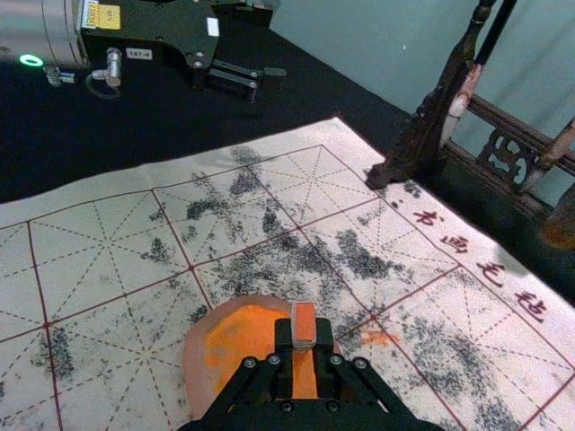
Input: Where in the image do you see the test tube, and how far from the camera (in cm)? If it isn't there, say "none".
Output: none
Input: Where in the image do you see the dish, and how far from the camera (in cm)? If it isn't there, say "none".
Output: (214,352), 21 cm
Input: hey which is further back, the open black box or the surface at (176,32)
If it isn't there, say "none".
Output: none
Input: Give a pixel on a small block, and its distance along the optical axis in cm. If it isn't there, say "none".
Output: (303,324), 15 cm
